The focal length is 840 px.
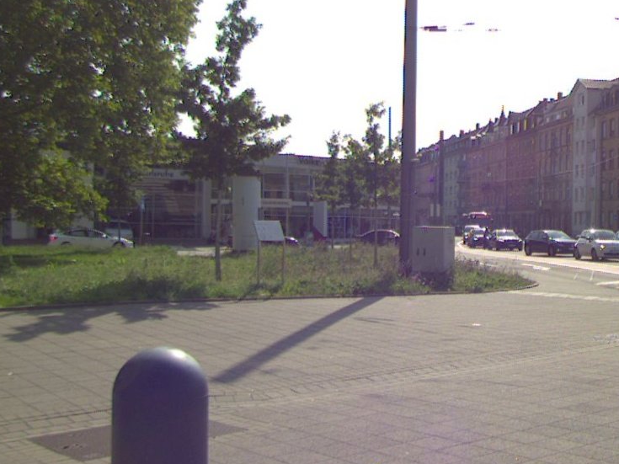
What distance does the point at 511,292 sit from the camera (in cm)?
1828

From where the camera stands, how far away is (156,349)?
969 centimetres

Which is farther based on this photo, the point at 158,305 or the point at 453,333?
the point at 158,305

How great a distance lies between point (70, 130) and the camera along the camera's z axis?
26336 mm

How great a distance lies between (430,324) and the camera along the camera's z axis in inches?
480

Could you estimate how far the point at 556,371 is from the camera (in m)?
8.40

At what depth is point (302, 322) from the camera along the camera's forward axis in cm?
1213

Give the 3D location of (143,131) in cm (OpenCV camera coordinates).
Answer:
(-643, -381, 3412)

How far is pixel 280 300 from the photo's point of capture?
1495cm

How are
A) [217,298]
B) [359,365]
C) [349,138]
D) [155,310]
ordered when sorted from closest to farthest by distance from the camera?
1. [359,365]
2. [155,310]
3. [217,298]
4. [349,138]

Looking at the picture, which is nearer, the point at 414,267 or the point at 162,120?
the point at 414,267

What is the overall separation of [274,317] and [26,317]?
3.37m

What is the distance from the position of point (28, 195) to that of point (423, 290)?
24050 millimetres

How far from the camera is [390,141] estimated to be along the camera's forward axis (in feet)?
93.6

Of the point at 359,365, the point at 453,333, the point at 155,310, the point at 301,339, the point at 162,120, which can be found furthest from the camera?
the point at 162,120

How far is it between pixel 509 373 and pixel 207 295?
7.41 meters

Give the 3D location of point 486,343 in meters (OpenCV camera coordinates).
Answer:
(2.32, 1.39, 10.71)

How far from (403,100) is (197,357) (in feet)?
43.6

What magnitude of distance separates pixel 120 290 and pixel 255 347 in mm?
5001

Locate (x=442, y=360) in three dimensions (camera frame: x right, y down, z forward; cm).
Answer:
(152, 141, 939)

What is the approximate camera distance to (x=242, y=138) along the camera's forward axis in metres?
18.3

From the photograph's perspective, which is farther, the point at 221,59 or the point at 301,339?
the point at 221,59

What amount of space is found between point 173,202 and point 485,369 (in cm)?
6684
